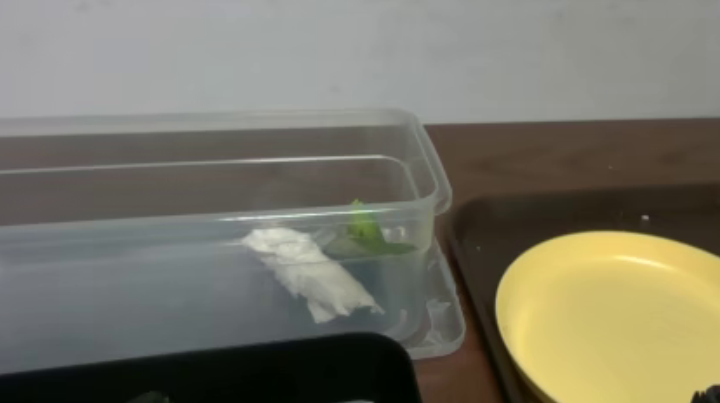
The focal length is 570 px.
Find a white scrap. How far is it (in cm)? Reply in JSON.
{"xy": [310, 273], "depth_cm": 28.8}
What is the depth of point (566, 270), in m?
0.395
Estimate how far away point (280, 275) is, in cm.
28.5
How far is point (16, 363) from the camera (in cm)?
28.9
